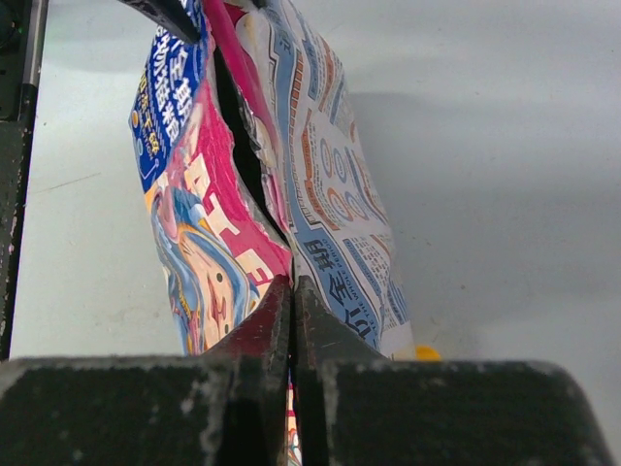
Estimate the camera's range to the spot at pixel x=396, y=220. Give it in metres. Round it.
0.45
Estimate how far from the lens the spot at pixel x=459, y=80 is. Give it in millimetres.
472
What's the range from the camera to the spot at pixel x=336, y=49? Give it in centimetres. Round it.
47
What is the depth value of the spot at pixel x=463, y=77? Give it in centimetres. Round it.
47
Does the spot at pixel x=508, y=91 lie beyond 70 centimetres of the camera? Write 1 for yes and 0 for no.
0
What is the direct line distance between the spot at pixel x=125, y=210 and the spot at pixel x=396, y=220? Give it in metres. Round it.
0.28
